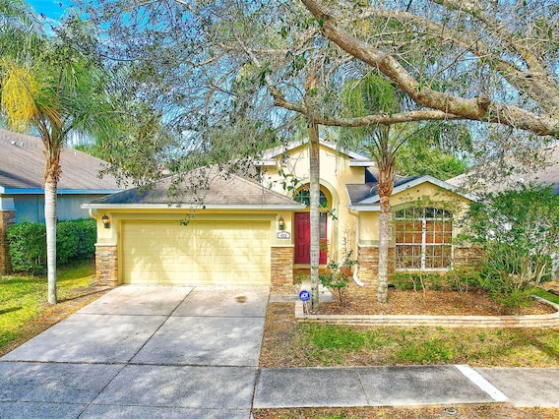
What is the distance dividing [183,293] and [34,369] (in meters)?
4.77

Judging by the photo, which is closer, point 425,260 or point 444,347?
point 444,347

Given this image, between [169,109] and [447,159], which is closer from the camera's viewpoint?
[169,109]

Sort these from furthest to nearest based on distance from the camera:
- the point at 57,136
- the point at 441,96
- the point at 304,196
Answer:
the point at 304,196 → the point at 57,136 → the point at 441,96

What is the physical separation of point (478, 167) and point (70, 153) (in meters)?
20.7

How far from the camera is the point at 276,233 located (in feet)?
36.3

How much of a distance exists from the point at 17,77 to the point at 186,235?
5.74 metres

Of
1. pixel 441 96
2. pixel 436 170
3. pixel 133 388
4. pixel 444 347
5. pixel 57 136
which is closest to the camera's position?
pixel 441 96

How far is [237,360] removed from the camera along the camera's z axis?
6319 mm

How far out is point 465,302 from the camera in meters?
9.06

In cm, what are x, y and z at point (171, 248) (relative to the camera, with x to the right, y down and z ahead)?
(-334, 121, 1144)

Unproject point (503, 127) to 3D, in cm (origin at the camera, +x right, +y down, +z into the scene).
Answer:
(396, -145, 644)

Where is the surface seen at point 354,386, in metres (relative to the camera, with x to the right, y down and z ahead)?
(1.12, 2.62, 5.44)

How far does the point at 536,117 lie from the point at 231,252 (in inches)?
341

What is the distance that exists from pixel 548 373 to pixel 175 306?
7830mm

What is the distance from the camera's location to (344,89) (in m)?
7.47

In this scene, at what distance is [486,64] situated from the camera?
551 cm

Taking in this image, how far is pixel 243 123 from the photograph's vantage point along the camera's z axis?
269 inches

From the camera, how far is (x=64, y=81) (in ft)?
27.3

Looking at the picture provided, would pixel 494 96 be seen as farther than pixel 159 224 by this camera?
No

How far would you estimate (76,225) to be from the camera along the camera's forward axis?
14.3 metres

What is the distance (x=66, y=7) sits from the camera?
6682mm

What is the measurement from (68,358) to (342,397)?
15.3 feet
